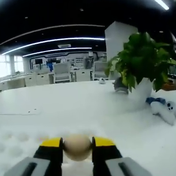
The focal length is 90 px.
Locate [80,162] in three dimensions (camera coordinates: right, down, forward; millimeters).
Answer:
(-8, 116, 106)

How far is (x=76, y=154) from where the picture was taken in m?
0.08

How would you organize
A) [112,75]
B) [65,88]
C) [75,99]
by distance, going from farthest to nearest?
[112,75]
[65,88]
[75,99]

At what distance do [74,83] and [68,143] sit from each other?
74.4 cm

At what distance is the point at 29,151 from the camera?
116 millimetres

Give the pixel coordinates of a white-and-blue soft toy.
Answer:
(164, 109)

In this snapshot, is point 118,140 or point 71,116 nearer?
point 118,140

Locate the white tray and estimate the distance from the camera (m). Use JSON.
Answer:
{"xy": [12, 150], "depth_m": 0.102}

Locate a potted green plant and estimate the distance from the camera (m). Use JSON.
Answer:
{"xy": [143, 58], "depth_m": 0.283}

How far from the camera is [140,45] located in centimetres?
29.3

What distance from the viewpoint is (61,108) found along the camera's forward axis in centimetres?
36.6

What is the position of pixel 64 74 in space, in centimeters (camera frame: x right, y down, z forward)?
(-60.9, -35.8, 234.8)

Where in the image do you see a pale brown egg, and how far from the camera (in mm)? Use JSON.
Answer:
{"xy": [77, 146], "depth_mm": 86}

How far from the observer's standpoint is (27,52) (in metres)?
4.71

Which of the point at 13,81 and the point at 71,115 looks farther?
the point at 13,81

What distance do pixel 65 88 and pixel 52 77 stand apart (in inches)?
77.83

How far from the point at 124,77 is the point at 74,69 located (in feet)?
8.35

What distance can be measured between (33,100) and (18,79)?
3.17 meters

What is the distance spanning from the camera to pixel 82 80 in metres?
2.50

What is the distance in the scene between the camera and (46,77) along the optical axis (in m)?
2.29

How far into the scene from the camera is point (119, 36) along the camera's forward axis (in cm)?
260.8
